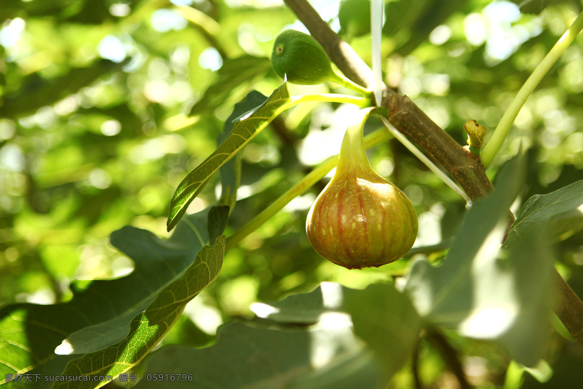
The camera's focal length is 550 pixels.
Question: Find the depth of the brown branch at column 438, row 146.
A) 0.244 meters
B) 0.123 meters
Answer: A

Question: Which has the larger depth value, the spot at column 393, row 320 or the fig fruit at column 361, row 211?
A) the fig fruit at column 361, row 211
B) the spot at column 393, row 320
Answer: A

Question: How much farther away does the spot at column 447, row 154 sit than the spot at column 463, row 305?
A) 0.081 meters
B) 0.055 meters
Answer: A

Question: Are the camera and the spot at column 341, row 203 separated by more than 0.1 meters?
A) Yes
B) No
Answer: A

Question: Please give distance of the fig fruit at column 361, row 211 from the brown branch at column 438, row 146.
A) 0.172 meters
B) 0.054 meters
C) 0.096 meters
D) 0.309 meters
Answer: B

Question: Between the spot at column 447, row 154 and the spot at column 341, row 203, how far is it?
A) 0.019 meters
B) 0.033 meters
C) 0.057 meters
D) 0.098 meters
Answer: C

